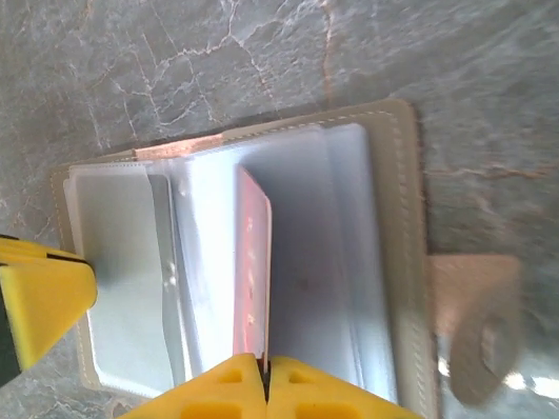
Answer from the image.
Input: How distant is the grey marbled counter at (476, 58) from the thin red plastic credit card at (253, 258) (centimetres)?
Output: 7.6 centimetres
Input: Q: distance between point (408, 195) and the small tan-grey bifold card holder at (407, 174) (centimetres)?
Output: 0.6 centimetres
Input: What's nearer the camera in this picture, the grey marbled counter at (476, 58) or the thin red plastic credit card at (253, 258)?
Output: the grey marbled counter
